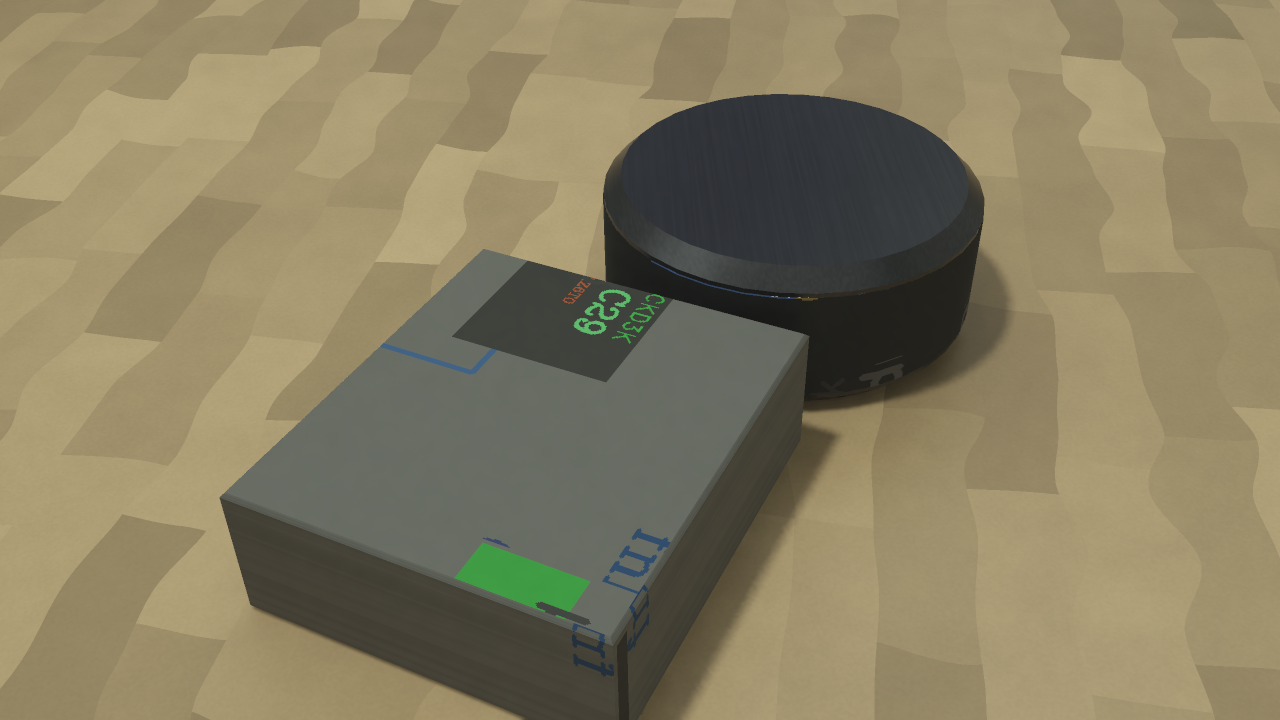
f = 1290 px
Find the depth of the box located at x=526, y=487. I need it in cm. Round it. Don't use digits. twenty-two centimetres
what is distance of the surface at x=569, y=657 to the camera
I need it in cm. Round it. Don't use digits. twenty centimetres
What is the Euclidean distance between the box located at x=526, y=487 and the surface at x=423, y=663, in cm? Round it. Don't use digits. three centimetres
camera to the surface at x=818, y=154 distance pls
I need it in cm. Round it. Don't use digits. twenty-nine centimetres
